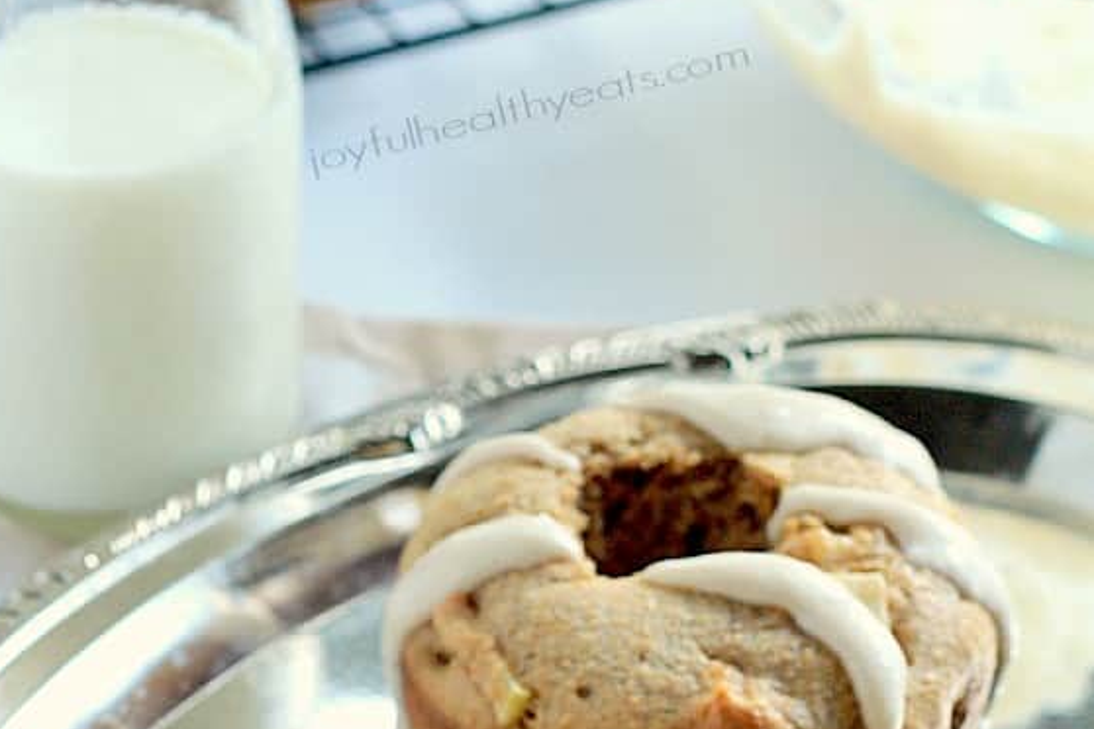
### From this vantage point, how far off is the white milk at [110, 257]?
From where the picture was taken, the white milk at [110, 257] is about 622 mm away.

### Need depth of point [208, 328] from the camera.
In camera coordinates, point [208, 328] has a depth of 639 mm.

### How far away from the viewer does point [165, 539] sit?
The range from the camera to point [165, 539] is 625 mm.

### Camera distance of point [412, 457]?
Measured from the camera, point [412, 457] is 648 mm away.

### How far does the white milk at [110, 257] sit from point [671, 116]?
The estimated distance from the white milk at [110, 257] to point [671, 116] is 190 mm.

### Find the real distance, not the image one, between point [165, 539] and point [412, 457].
As the crow flies, point [165, 539] to point [412, 457] is 47 mm.

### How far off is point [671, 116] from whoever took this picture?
Point [671, 116] has a depth from the camera of 781 mm.

